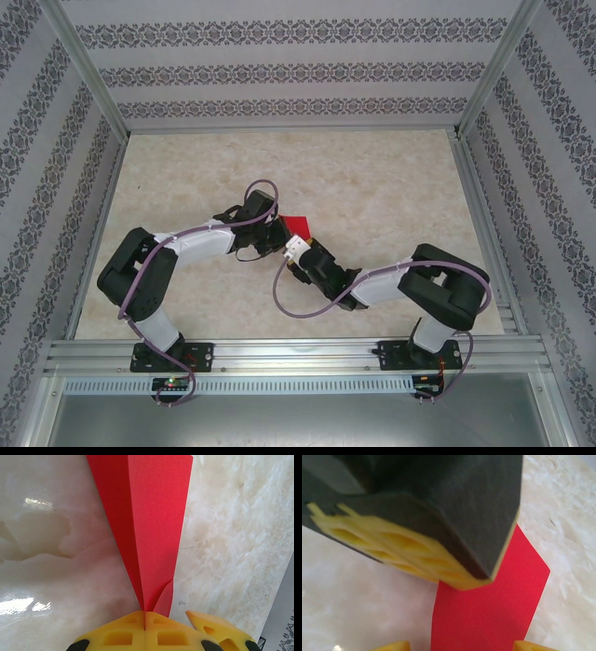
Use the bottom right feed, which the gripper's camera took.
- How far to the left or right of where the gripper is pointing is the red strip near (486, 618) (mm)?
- About 17 millimetres to the right, I think.
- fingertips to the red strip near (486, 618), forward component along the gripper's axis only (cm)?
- 4.3 centimetres.
